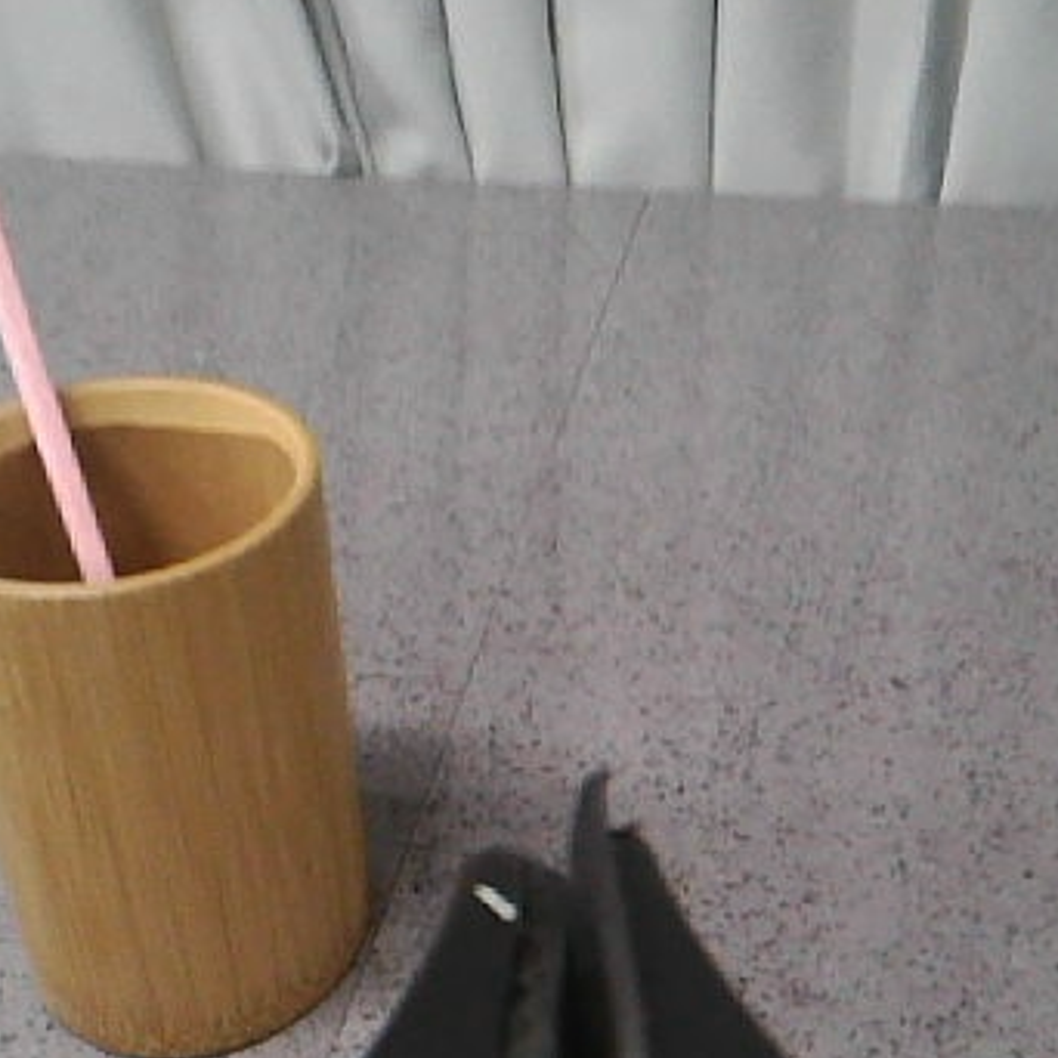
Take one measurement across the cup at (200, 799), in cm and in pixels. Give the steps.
Real span: about 14.9 cm
Opposite edges: (71, 387), (274, 1031)
Span in the image = sqrt((274 - 71)^2 + (1031 - 387)^2) = 675 px
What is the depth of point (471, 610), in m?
0.474
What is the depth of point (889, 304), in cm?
64.0
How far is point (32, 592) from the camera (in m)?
0.270
